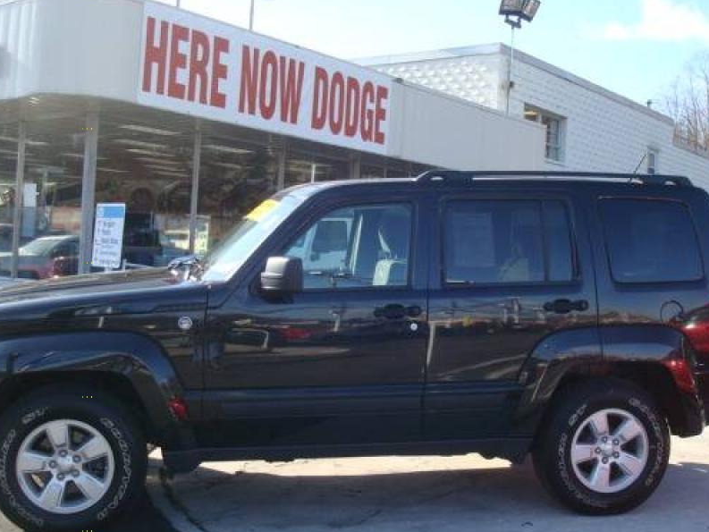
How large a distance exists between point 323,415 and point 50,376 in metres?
1.46

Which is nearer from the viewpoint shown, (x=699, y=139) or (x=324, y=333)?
(x=324, y=333)

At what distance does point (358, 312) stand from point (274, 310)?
462mm

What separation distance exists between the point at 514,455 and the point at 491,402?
0.38 meters

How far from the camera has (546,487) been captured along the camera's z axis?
520 centimetres

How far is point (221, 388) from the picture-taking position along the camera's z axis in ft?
15.4

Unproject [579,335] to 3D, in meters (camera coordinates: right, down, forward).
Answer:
(1.31, 0.40, 5.07)

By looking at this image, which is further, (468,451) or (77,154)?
(77,154)

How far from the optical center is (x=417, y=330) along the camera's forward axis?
486 centimetres

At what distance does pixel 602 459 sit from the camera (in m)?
5.13

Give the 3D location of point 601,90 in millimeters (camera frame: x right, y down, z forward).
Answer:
(7262, -5152, 25987)

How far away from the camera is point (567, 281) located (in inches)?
202

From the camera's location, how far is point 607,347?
5.09 m

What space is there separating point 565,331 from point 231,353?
1.92 meters

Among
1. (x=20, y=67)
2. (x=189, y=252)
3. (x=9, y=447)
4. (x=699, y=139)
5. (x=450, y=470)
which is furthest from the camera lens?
(x=699, y=139)

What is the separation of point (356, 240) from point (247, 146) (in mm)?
11861

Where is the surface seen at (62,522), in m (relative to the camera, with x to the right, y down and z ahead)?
(-1.52, 1.34, 4.56)

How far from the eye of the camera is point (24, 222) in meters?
15.5

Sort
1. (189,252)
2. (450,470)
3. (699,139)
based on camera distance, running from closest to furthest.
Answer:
(450,470), (189,252), (699,139)

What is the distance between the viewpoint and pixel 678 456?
6.57 m

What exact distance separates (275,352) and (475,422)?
1222mm

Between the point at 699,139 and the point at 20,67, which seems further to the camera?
the point at 699,139

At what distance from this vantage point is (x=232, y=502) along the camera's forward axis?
5328 mm
